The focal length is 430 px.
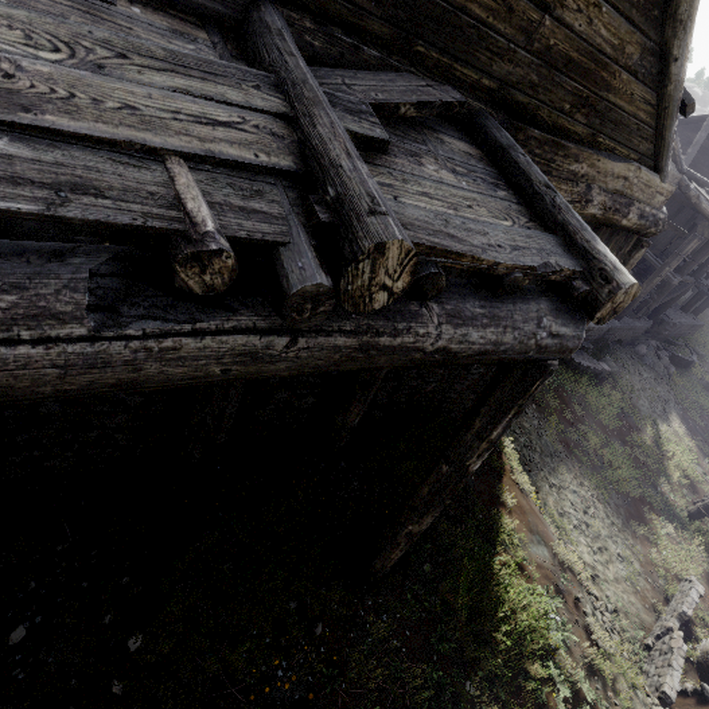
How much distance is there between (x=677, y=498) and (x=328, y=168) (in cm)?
1871

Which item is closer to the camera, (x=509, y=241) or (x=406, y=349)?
(x=406, y=349)

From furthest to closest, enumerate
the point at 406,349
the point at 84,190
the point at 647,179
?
1. the point at 647,179
2. the point at 406,349
3. the point at 84,190

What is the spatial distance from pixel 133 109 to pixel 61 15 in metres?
0.80

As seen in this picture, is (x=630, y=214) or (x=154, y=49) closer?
(x=154, y=49)

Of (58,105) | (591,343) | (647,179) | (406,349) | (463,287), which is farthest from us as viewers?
(591,343)

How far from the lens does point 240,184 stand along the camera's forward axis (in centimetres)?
197

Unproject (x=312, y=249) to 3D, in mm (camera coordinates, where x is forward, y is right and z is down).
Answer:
(1938, -189, -478)

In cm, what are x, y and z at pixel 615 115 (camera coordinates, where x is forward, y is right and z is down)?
(503, 309, -285)

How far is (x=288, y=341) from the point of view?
2027 millimetres

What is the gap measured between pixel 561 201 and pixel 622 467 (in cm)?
1355

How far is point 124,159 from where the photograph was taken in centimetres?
172

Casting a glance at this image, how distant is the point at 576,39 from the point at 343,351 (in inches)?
163

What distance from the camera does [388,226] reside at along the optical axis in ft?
6.43

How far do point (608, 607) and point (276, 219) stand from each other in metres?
12.2

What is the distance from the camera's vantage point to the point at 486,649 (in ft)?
19.1

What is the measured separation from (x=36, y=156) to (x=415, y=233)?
167cm

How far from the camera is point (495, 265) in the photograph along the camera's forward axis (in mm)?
2678

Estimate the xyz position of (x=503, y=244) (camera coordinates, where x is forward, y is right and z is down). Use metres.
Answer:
(2.85, 0.99, -0.74)

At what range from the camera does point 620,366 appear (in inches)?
779

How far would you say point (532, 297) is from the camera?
123 inches

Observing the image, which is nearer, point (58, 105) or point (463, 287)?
point (58, 105)

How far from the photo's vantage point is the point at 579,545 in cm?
1132
